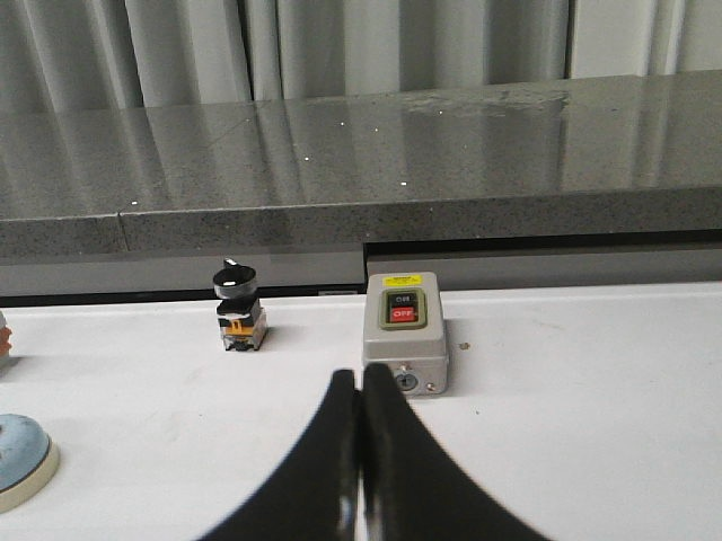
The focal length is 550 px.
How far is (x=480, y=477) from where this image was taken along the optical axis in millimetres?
327

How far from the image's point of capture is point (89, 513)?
0.325m

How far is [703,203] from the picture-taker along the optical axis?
462mm

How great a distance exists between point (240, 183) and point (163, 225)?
3.84 inches

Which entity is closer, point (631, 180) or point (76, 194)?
point (631, 180)

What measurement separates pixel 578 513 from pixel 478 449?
0.065 meters

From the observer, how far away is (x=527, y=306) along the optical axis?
1.615 feet

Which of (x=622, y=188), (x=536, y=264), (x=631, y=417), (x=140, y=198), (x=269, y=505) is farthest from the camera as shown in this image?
(x=140, y=198)

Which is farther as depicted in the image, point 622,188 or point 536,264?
point 536,264

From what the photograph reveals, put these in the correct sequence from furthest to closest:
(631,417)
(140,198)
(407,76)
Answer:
(407,76)
(140,198)
(631,417)

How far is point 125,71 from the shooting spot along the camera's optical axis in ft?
3.503

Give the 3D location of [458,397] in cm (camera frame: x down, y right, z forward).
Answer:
(9.8, 7.1, 39.0)

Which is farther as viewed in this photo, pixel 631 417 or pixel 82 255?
pixel 82 255

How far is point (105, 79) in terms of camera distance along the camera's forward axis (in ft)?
3.573

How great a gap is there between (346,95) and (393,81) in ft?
0.348

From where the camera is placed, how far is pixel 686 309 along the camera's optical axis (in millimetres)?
468

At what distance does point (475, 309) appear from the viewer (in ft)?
1.617

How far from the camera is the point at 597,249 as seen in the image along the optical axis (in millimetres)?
501

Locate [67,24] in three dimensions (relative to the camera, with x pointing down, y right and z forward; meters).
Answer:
(-0.438, -0.545, 1.052)

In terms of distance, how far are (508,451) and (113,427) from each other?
26.7 cm

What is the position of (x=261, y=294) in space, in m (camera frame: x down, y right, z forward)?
(0.038, -0.096, 0.557)

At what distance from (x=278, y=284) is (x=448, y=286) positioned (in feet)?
0.543

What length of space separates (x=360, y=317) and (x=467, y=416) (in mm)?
153
